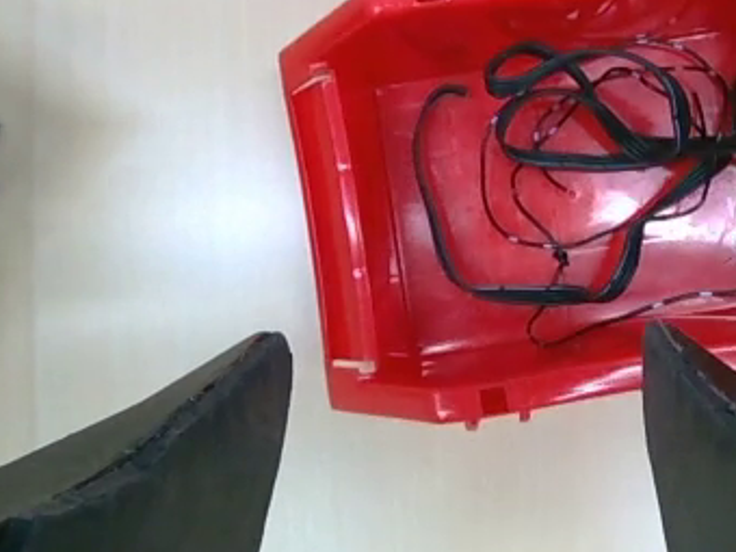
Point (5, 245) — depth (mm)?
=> 337 mm.
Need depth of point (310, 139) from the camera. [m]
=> 0.276 m.
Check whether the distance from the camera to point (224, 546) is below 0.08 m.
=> No.
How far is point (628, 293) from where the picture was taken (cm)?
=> 29.4 cm.
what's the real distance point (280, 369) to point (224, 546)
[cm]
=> 3.5 cm.
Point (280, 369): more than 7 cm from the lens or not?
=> Yes.
